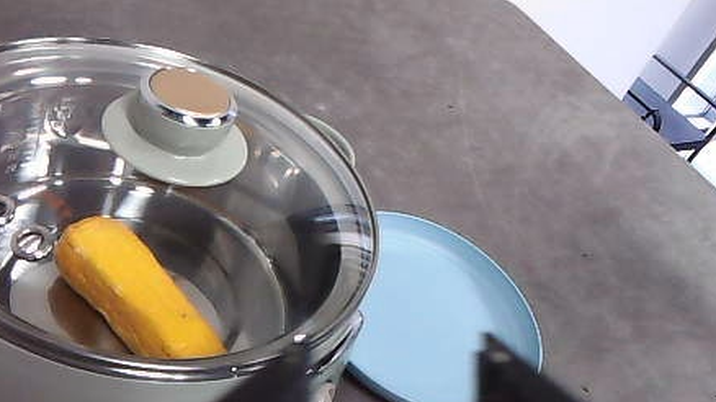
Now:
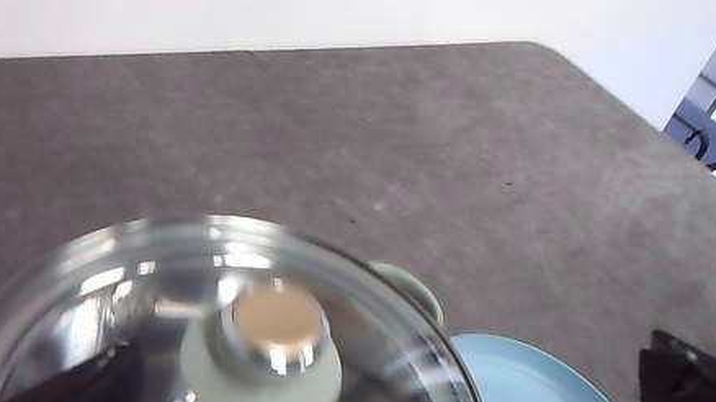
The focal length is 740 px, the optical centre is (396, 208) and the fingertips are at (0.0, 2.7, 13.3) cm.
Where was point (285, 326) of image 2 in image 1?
[197, 99]
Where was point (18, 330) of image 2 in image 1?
out of view
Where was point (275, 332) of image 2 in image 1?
[188, 105]
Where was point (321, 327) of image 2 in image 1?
[229, 107]
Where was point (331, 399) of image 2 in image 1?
[234, 173]
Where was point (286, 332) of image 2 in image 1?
[198, 108]
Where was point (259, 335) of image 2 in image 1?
[173, 104]
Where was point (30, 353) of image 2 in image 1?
out of view
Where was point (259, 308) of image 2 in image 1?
[175, 82]
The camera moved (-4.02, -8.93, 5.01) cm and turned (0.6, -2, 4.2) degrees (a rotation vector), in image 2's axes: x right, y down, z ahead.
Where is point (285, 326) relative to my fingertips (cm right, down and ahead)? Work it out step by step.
In image 1: (197, 99)
Lens distortion: small
With the camera's turn undone = (197, 99) rotated by (-0.6, 2, -4.2) degrees = (218, 122)
Disparity in y = 122 - 326 = -204 px
Pixels from centre = 122 - 208 = -86 px
Depth = (focal length × move down - pixels from centre × move ahead) / disparity = (740 × (-8.93) - (-86) × 5.01) / (-204) = (-6608.2 - (-430.86)) / (-204) = -6177.34 / (-204) = 30.3 cm
Right of the camera = (x - centre x) × depth / focal length = (285 - 396) × 30.3 / 740 = -4.5 cm
Down from the camera = (y - centre y) × depth / focal length = (326 - 208) × 30.3 / 740 = 4.8 cm
Offset = (right, down, depth) - fingertips = (-4.5, 4.8, 30.3) - (0.0, 2.7, 13.3) = (-4.5, 2.1, 17.0) cm
Between the fingers? no
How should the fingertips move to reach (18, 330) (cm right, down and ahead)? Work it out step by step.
In image 1: out of view, so can't triangulate
Depth by eye ≈ 33.7 cm
Right of the camera ≈ -17.0 cm
Down from the camera ≈ 5.5 cm
Offset = (right, down, depth) - fingertips = (-17.0, 5.5, 33.7) - (0.0, 2.7, 13.3) = (-17.0, 2.8, 20.4) cm
Between the fingers? no
